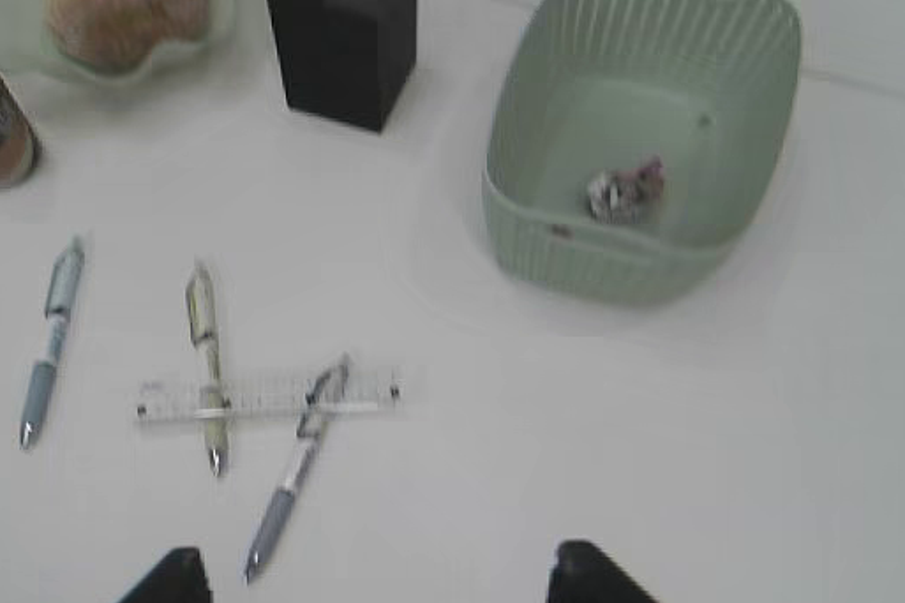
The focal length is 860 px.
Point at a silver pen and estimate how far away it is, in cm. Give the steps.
Position in the image: (332, 381)
Endpoints: (245, 576), (341, 360)
Apparent size = √((341 - 245)² + (576 - 360)²) = 236 px
Physical size ≈ 13.8 cm
Depth = focal length · physical size / apparent size = 860 · 13.8 / 236 = 50.3 cm
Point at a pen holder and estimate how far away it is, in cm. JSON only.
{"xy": [348, 50], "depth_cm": 53.4}
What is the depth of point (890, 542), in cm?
47.1
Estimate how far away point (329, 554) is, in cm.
48.4
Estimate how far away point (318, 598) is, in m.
0.47
